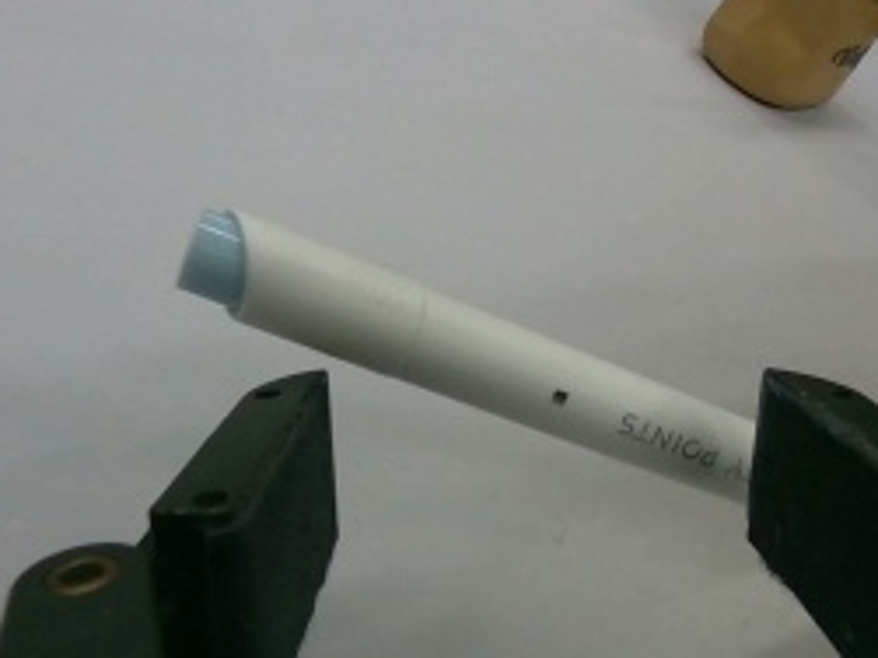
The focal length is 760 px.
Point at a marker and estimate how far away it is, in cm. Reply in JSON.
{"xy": [477, 372], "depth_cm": 10.4}
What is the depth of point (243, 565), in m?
0.067
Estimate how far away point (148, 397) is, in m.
0.159
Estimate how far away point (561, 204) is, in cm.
25.9
